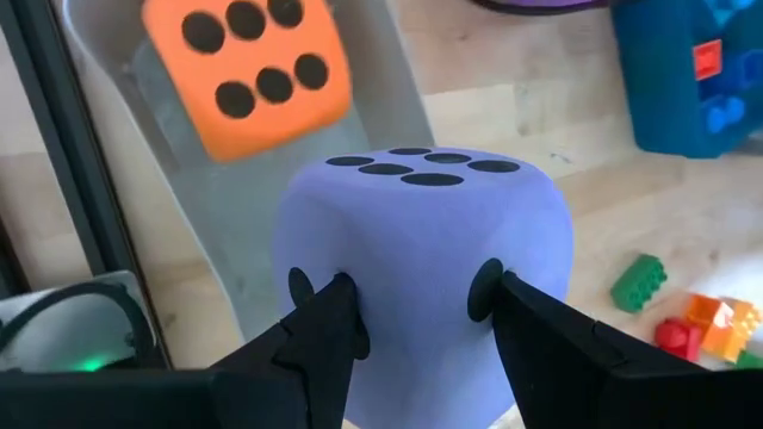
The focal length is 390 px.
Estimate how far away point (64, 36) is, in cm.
20.6
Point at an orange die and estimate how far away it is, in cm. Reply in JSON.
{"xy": [253, 53], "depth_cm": 16.4}
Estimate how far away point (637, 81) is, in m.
0.38
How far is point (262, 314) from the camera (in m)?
0.27
